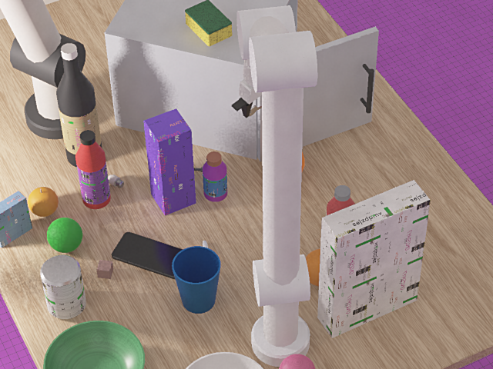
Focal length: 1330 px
Operator: How far off is the sponge near x=208, y=22 from whoever took this picture? Measure in m. Answer in JSON.
Robot: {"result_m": 2.63}
Operator: How far off is the ball near x=65, y=234 from whoever took this picture? Measure in m. Answer in JSON.
Robot: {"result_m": 2.58}
Operator: How far off is point x=247, y=147 from whoever took this picture? Measure in m. Answer in JSON.
Robot: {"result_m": 2.77}
